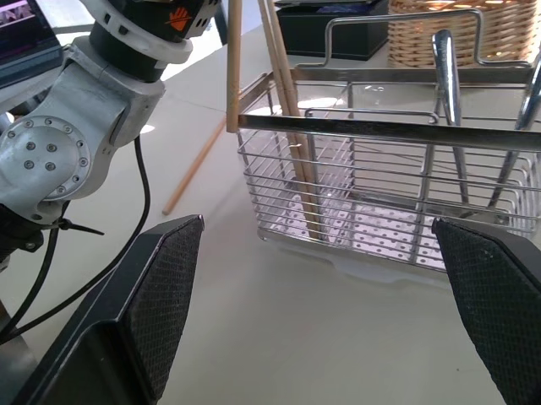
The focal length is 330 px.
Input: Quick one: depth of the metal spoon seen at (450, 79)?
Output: About 199 mm.
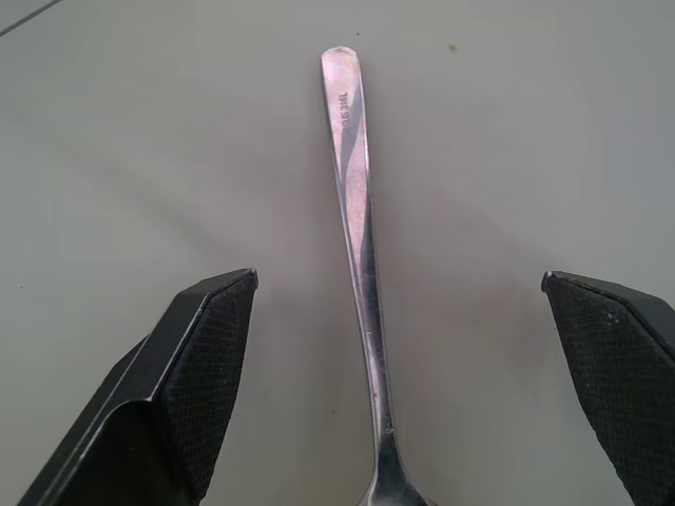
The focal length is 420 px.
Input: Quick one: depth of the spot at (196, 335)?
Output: About 69 mm.
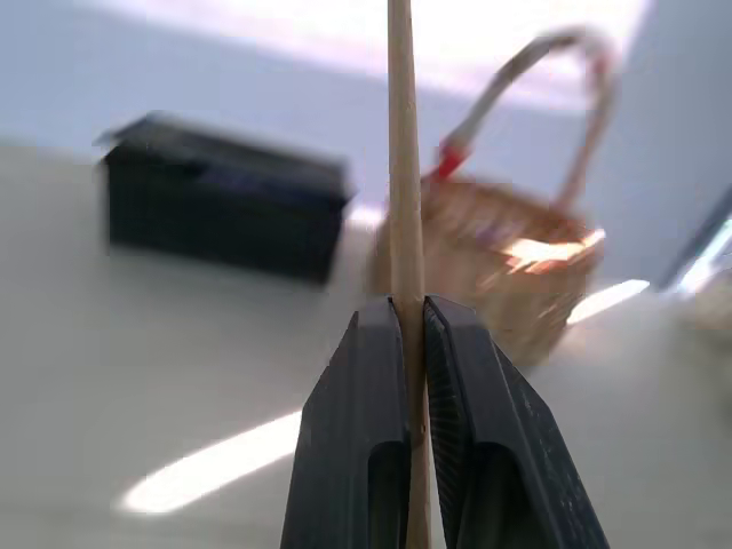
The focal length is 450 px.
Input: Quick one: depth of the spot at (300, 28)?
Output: About 611 mm.
